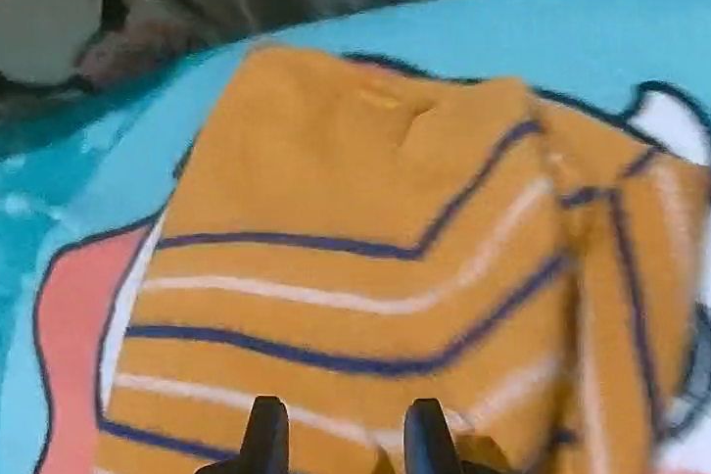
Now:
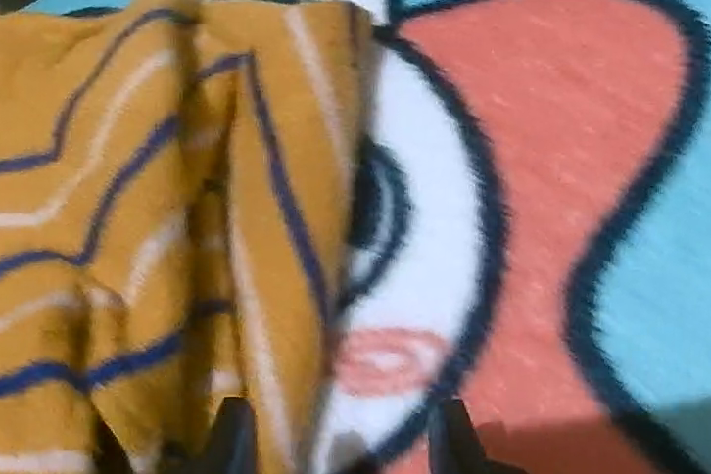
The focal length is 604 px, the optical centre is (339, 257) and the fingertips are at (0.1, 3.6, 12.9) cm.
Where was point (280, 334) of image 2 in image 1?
out of view
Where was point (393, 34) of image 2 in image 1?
out of view
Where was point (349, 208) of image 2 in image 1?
[684, 367]
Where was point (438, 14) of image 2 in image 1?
out of view
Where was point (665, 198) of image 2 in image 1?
out of view
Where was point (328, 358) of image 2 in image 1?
out of view
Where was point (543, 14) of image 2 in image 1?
out of view
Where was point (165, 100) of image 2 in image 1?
[550, 232]
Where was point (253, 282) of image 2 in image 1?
[601, 422]
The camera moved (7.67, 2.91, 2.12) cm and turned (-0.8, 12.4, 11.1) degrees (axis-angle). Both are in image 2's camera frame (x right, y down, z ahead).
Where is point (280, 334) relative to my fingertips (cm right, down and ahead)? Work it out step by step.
In image 1: out of view, so can't triangulate
Depth ≈ 16.3 cm
Right of the camera = (x − centre x) × depth / focal length = (280 − 339) × 16.3 / 604 = -1.6 cm
Down from the camera = (y − centre y) × depth / focal length = (334 − 257) × 16.3 / 604 = 2.1 cm
Offset = (right, down, depth) − fingertips = (-1.6, 2.1, 16.3) − (0.1, 3.6, 12.9) = (-1.7, -1.5, 3.4) cm
Between the fingers? no
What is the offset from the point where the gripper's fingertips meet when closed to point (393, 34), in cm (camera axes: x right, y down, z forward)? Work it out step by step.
In image 1: out of view, so can't triangulate
Depth ≈ 21.5 cm
Right of the camera ≈ 2.0 cm
Down from the camera ≈ -8.4 cm
Offset = (right, down, depth) − fingertips = (2.0, -8.4, 21.5) − (0.1, 3.6, 12.9) = (1.9, -12.0, 8.6) cm
Between the fingers? no
